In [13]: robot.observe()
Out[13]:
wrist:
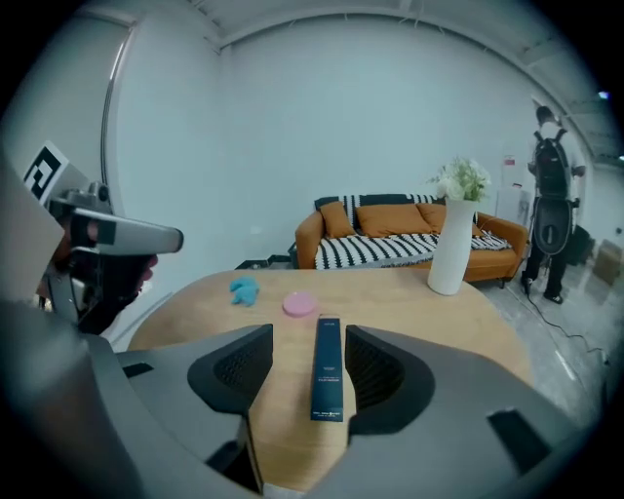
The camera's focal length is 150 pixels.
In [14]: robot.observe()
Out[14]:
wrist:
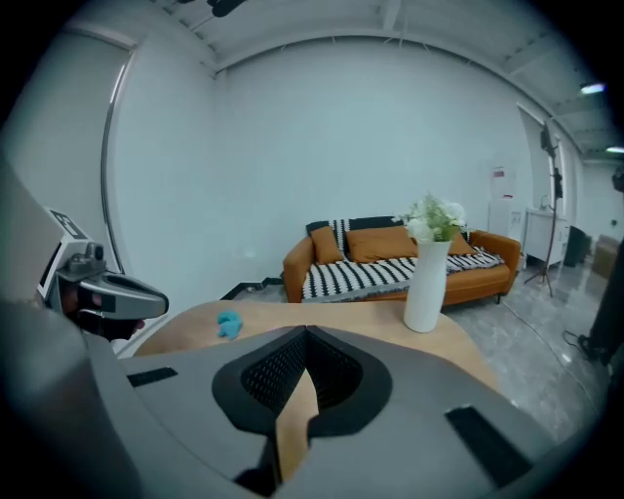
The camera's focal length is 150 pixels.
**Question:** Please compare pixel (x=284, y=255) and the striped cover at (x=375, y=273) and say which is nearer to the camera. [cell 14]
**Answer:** The striped cover at (x=375, y=273)

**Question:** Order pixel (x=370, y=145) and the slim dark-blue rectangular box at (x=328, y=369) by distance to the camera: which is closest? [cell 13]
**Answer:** The slim dark-blue rectangular box at (x=328, y=369)

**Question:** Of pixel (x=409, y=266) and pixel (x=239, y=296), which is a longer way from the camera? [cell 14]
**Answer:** Pixel (x=239, y=296)

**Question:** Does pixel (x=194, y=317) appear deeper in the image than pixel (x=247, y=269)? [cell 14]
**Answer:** No

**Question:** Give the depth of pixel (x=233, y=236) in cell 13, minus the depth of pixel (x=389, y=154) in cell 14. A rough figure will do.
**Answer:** 13 inches

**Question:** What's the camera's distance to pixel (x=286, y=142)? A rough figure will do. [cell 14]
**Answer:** ~44 inches

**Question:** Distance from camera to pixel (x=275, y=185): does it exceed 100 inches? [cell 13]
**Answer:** No

